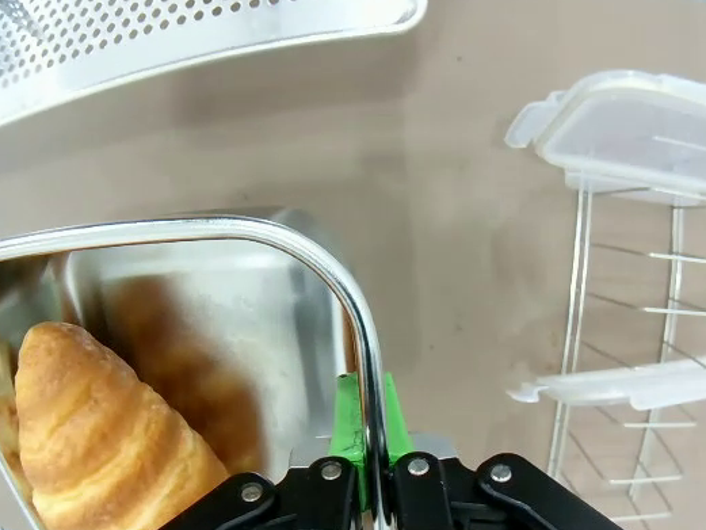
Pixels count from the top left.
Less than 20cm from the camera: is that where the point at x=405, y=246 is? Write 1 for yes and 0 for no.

0

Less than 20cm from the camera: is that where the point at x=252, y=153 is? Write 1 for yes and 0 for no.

0

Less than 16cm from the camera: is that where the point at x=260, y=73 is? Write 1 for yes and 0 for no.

0

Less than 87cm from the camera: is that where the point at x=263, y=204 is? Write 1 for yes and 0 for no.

1

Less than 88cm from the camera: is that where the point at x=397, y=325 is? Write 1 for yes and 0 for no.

1

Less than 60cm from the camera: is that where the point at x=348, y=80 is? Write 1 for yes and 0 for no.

1

